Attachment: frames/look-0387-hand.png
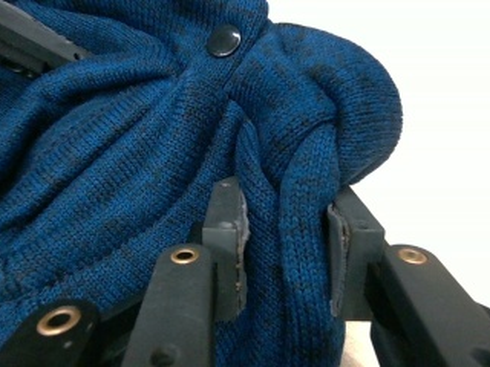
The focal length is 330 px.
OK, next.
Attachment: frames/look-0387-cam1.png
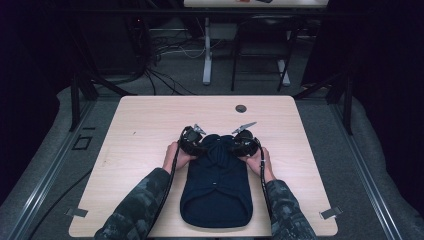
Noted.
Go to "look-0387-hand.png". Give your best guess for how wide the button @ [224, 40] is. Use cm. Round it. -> The button @ [224, 40] has a width of 1 centimeter.
